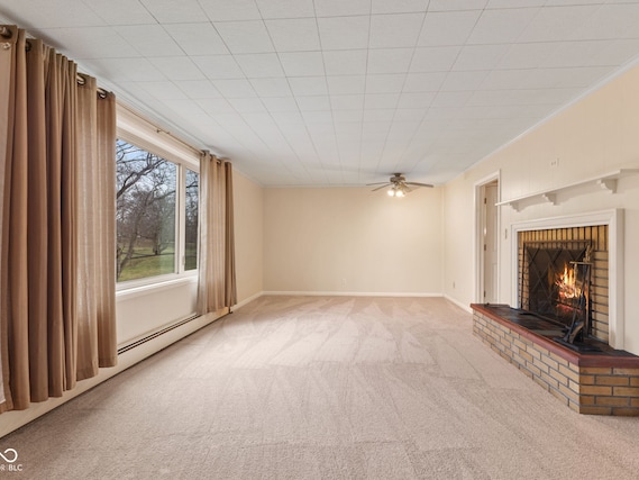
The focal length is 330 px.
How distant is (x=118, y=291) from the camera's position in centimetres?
318

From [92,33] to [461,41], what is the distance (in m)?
2.35

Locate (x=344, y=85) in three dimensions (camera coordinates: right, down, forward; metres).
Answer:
(0.21, -1.28, 2.70)

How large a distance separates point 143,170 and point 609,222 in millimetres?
4413

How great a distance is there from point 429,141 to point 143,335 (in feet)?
13.2

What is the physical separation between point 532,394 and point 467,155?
3382mm

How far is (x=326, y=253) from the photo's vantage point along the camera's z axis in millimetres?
7409

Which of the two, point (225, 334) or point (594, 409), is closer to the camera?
point (594, 409)

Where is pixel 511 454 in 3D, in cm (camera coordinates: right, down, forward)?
(109, 121, 180)

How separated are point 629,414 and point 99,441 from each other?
3493 mm

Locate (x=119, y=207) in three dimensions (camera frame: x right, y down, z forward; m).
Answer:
(-1.97, -0.32, 3.29)

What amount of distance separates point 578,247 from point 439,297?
433cm

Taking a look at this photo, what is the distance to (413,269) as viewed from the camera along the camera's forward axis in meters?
7.17

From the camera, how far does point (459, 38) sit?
2.04 metres

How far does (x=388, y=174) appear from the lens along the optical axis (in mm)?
6088

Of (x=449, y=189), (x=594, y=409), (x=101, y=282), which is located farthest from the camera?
(x=449, y=189)

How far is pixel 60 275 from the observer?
2.20m

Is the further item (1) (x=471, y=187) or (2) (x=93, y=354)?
(1) (x=471, y=187)

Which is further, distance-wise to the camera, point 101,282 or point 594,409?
point 101,282

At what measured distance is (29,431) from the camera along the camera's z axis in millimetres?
2137

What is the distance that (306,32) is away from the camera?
203cm

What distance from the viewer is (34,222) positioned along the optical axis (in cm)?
211

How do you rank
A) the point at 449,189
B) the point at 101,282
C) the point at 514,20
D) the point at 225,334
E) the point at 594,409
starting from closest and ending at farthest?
1. the point at 514,20
2. the point at 594,409
3. the point at 101,282
4. the point at 225,334
5. the point at 449,189
